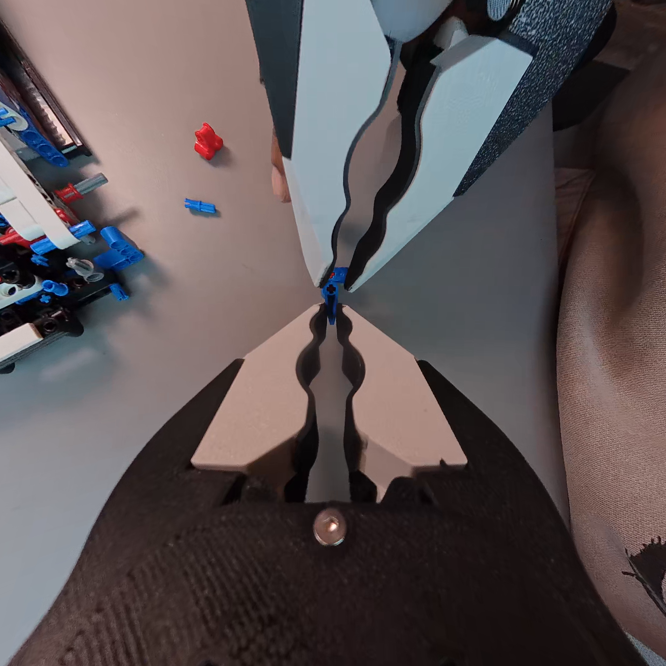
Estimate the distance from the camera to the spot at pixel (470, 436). The spot at pixel (470, 436) sits about 7.1 cm away.
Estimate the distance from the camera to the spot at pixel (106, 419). The spot at pixel (106, 419) sits about 14.3 cm away.
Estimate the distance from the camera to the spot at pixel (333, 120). The spot at pixel (333, 120) sits about 8.6 cm away.
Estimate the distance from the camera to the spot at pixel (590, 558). The spot at pixel (590, 558) sits about 16.2 cm away.
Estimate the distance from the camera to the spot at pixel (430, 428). The spot at pixel (430, 428) sits about 7.3 cm away.
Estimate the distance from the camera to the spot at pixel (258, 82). The spot at pixel (258, 82) sits about 17.7 cm away.
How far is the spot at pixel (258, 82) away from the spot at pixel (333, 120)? Close to 13.9 cm.
